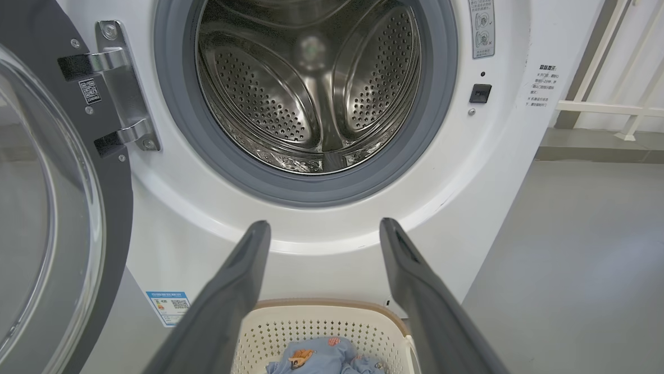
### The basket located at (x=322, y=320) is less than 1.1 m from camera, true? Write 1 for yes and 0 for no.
1

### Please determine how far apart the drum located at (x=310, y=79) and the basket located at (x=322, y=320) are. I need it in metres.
About 0.474 m.

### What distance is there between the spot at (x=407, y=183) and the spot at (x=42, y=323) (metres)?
About 0.386 m.

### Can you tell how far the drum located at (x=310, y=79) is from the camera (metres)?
About 0.600 m.

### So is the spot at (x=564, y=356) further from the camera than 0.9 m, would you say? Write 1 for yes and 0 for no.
0

